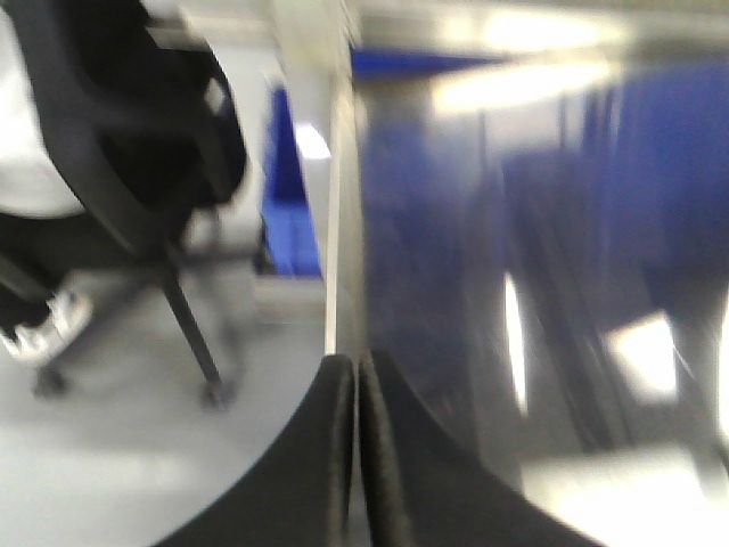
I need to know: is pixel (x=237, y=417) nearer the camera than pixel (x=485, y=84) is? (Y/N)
N.
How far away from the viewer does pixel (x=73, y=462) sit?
About 115.3 centimeters.
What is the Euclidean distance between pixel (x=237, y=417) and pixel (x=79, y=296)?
About 46.9 centimeters.
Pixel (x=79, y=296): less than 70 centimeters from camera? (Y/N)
N.
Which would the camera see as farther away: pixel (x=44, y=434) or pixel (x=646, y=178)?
Pixel (x=44, y=434).
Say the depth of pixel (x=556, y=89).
About 50.5 centimeters.
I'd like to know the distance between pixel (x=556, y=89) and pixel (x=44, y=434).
About 119.6 centimeters.
